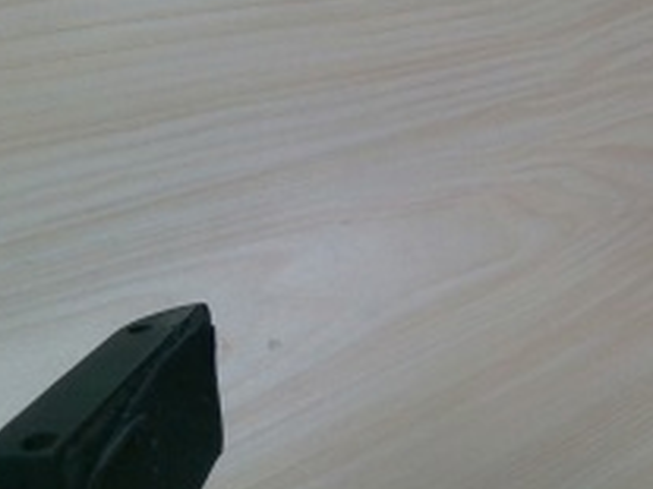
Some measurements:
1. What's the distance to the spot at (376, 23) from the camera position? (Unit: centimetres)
28.0cm.
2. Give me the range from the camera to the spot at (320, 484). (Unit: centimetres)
21.1cm.
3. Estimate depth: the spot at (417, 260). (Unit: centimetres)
24.7cm.
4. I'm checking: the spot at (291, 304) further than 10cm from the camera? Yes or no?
Yes.
